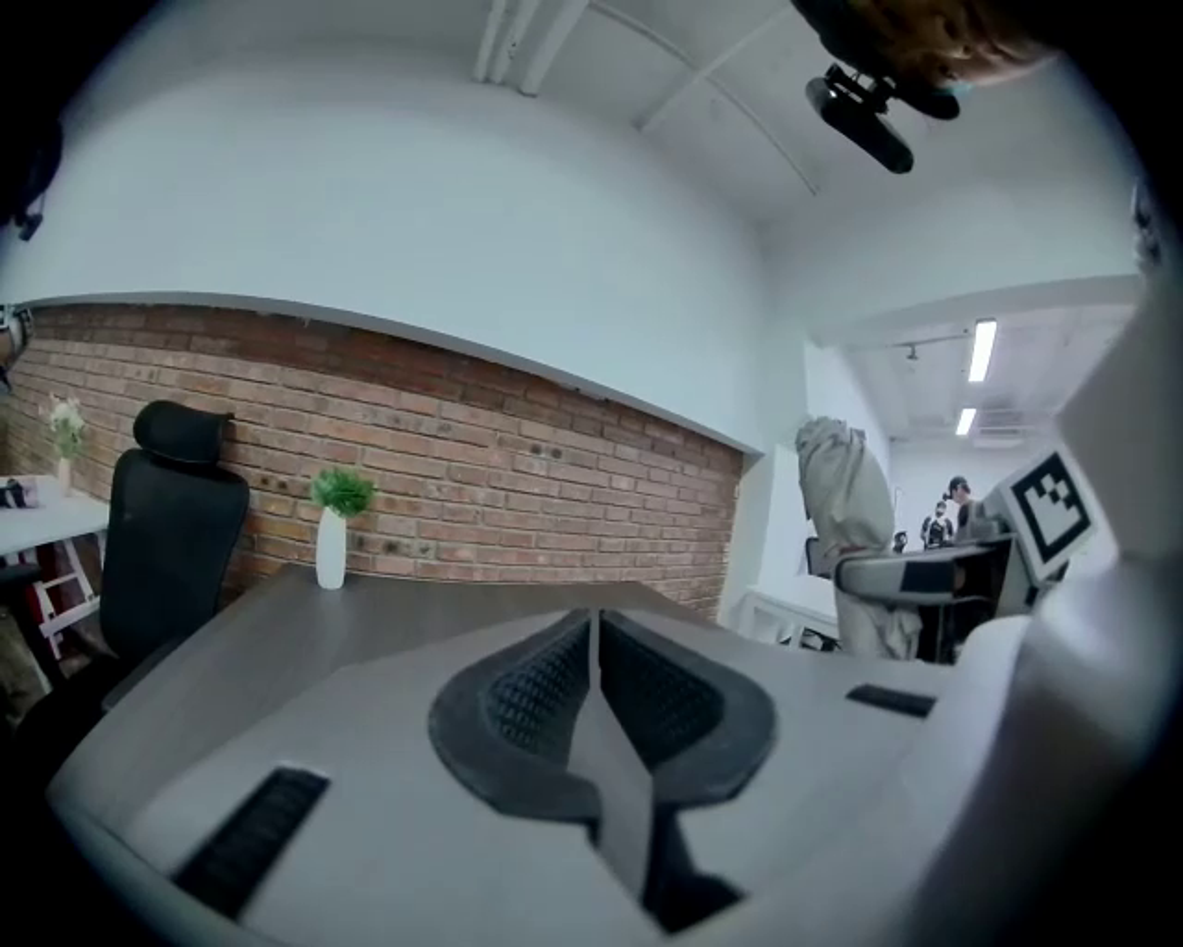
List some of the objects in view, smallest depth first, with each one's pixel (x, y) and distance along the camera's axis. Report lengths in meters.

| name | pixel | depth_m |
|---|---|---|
| green plant | [346, 492] | 0.534 |
| white desk | [806, 602] | 0.982 |

